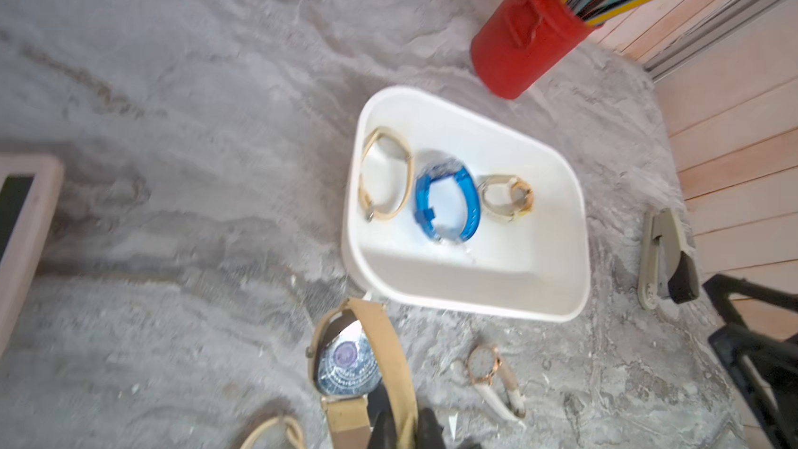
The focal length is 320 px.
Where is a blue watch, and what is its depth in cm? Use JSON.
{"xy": [451, 168], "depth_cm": 29.2}
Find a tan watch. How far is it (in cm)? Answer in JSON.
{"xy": [485, 362], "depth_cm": 29.0}
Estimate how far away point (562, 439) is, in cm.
33.4
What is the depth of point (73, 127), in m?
0.21
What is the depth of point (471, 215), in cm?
31.5
